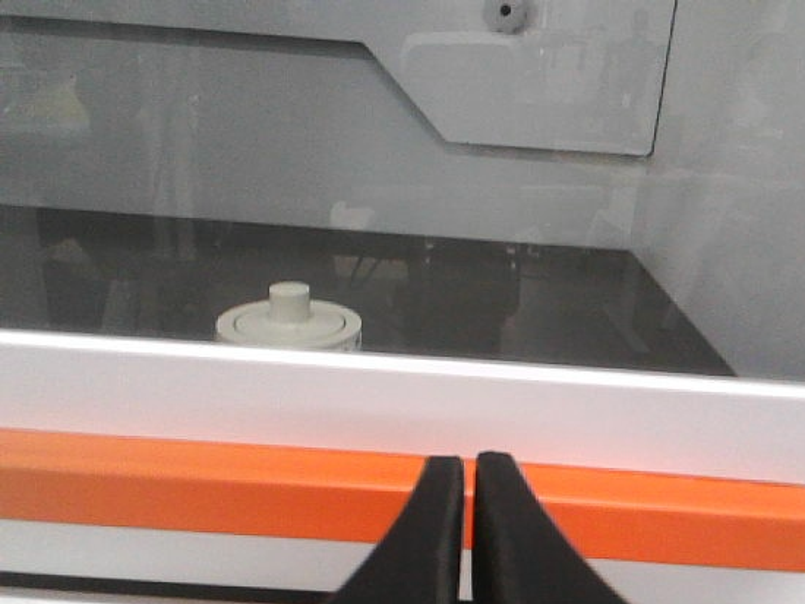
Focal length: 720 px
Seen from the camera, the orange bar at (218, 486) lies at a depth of 25.1 cm.
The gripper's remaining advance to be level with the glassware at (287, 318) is 27.1 cm.
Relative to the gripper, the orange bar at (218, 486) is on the left.
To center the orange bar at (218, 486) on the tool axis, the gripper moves 8.8 cm to the left and 7.0 cm down.
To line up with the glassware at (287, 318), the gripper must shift left.
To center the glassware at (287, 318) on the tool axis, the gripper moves 9.9 cm to the left and 6.6 cm down.
